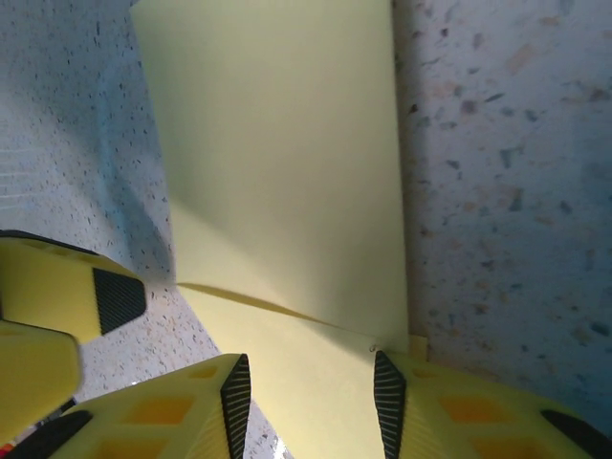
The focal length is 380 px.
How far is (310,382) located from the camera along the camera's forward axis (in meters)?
0.12

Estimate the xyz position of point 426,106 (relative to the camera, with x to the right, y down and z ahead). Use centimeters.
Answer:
(2.6, -2.7, 8.1)

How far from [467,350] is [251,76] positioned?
0.10 metres

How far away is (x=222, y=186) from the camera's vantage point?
13.0 centimetres

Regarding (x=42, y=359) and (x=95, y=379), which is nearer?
(x=42, y=359)

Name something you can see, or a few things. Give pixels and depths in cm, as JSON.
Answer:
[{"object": "sheet", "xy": [277, 171], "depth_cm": 11.1}]

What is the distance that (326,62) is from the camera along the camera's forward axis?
94 millimetres

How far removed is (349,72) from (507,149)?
0.134 feet

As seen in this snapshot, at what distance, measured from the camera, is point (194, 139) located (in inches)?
5.31

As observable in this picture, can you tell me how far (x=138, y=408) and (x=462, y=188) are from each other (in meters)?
0.08

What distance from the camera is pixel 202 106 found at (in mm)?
129

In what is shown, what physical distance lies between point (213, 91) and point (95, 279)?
91 mm

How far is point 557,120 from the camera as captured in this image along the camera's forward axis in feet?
0.22

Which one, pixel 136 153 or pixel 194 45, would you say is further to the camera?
pixel 136 153

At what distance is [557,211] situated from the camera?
6.9cm

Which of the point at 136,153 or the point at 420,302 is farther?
the point at 136,153

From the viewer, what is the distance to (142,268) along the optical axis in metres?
0.18

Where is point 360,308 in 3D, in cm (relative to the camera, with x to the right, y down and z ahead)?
(1.4, 2.0, 10.1)
